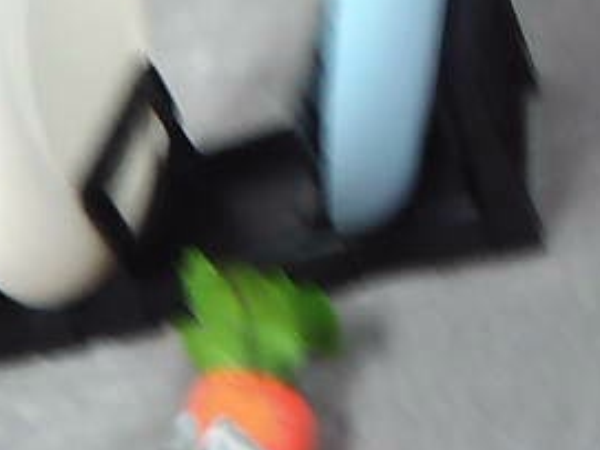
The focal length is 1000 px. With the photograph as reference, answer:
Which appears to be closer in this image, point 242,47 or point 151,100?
point 151,100

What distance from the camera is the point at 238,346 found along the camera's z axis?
0.34m

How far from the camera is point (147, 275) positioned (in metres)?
0.45

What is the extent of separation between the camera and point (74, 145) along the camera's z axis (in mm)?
413

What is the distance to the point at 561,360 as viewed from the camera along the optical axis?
330mm

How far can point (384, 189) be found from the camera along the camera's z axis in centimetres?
34.8

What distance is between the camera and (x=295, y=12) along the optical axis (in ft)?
2.13

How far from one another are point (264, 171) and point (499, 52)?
13.5cm

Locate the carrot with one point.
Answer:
(255, 420)

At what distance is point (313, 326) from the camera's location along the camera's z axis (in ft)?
1.16

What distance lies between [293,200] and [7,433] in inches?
6.62

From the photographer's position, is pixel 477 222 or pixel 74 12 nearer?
pixel 477 222

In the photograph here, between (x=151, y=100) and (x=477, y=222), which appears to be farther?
(x=151, y=100)

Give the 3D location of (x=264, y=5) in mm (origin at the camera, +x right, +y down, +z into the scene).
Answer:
(-24, -149, 683)

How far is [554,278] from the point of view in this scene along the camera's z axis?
0.36 metres

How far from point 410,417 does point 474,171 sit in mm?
92

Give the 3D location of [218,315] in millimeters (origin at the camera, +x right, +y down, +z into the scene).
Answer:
(-29, 32, 350)

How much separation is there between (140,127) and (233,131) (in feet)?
0.34
